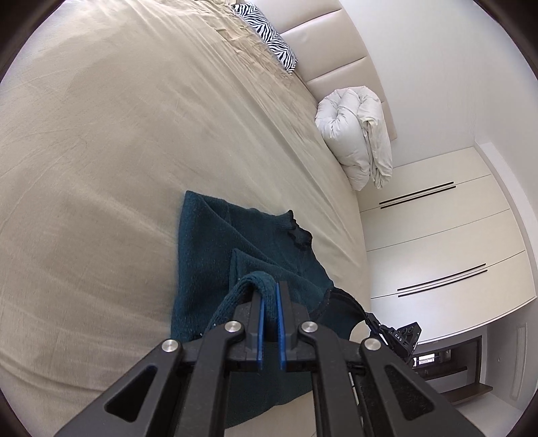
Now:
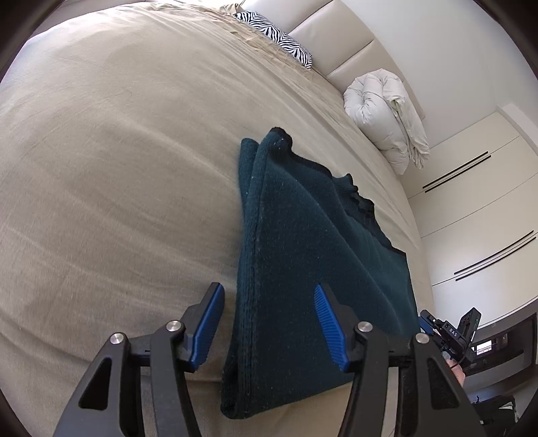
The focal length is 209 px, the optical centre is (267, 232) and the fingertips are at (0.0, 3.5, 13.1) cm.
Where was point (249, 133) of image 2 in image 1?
[196, 176]
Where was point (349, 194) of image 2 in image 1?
[287, 231]
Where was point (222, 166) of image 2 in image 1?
[164, 223]
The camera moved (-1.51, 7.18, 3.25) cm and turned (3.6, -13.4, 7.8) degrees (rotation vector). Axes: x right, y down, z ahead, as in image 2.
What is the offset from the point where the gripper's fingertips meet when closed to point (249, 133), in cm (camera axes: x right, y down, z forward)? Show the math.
In image 1: (196, 176)
Lens distortion: too large to triangulate
Depth by eye ≈ 21.5 cm
Right of the camera ≈ -2.0 cm
Down from the camera ≈ -11.2 cm
Offset = (right, down, depth) − fingertips = (-2.0, -11.2, 21.5) − (0.0, 3.5, 13.1) = (-2.0, -14.7, 8.4) cm
Between the fingers? no
